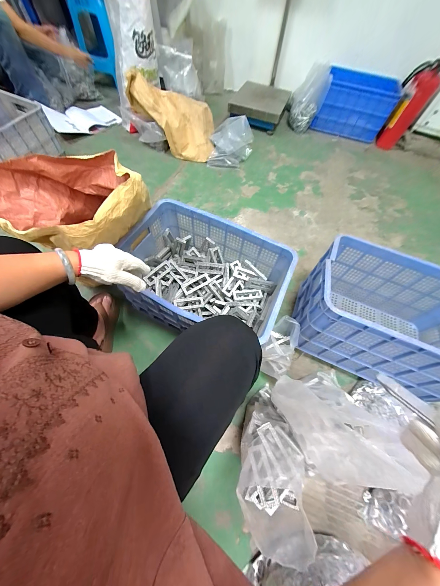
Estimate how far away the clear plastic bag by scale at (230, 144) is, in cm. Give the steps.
Opposite edges: (230, 116), (230, 167)
Real size ~ 34.3 cm
Size in the image = 167 - 116 = 51 px
Focal length ~ 200 px
Depth = focal length * real size / size in the image = 200 * 34.3 / 51 = 134.5 cm
